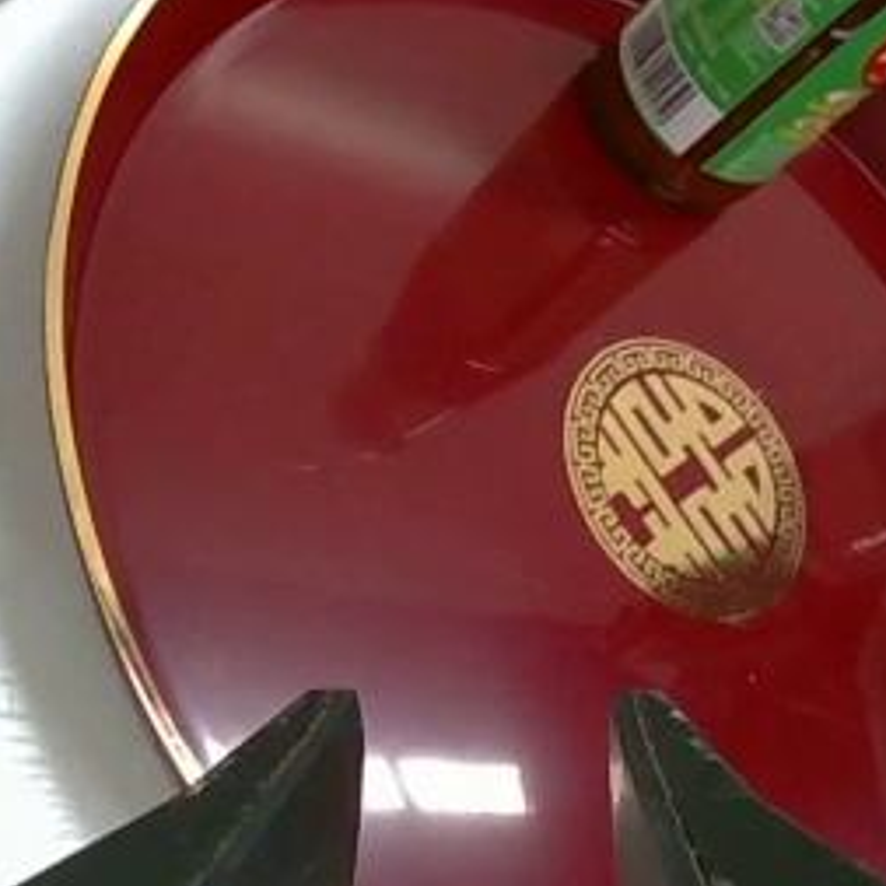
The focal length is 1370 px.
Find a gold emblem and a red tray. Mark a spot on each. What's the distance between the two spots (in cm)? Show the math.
Gold emblem: pixel (677, 460), depth ≈ 31.7 cm
Red tray: pixel (460, 435), depth ≈ 28.5 cm
Offset in the image plane ≈ 4.9 cm
Depth offset = 31.7 - 28.5 = 3.2 cm
Total distance = sqrt(offset in the image plane^2 + depth offset^2) = sqrt(4.9^2 + 3.2^2) = 5.9 cm
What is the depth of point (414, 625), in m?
0.26
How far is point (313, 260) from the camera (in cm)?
28.0
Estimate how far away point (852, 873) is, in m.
0.09
